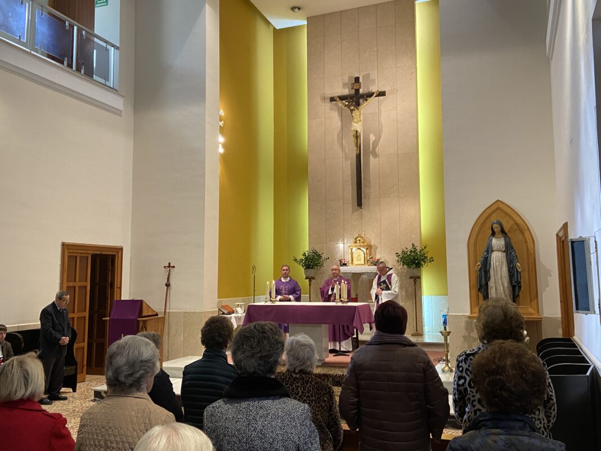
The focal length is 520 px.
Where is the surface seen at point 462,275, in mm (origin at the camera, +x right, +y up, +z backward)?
(2621, -817, -8500)

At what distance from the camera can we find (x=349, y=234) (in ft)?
39.8

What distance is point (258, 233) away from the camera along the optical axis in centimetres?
1248

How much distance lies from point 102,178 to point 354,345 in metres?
5.50

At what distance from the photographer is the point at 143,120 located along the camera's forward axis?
10.4 metres

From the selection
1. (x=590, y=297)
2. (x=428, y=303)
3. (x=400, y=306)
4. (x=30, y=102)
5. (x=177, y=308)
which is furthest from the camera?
(x=428, y=303)

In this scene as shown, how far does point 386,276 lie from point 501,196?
2565 mm

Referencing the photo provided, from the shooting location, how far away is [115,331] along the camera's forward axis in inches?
326

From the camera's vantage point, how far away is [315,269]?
1188 centimetres

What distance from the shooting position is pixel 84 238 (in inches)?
357

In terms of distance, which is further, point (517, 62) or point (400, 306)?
point (517, 62)

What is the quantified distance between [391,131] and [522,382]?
1070 centimetres

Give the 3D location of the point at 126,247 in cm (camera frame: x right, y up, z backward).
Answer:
(-337, -43, -1016)

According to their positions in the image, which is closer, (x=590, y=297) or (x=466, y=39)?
(x=590, y=297)

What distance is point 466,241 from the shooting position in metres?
8.54

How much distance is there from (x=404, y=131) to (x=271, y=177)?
349 cm

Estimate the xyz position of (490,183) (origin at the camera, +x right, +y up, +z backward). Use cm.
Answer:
(308, 68, -848)

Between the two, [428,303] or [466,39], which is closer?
[466,39]

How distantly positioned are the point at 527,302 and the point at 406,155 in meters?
4.75

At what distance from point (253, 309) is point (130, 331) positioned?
77.7 inches

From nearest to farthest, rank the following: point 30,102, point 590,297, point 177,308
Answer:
point 590,297 < point 30,102 < point 177,308

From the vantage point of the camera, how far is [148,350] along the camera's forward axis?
2.28m

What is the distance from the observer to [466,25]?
8.90m
